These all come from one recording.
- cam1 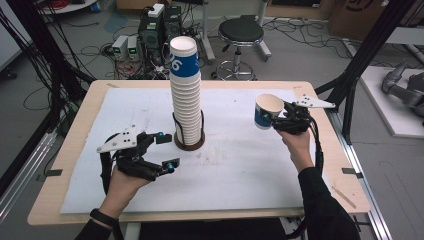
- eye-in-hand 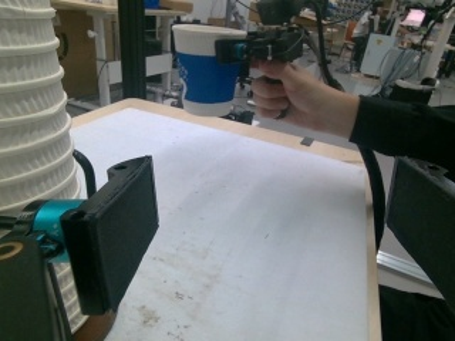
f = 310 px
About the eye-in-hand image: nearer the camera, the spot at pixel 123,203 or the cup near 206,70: the spot at pixel 123,203
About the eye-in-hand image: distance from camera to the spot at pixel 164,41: 2840 mm
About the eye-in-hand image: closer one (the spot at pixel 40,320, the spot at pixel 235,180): the spot at pixel 40,320
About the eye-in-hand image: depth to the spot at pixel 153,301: 265 mm
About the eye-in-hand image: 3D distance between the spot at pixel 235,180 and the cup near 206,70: 182 mm
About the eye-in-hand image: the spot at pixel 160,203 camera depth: 390 mm
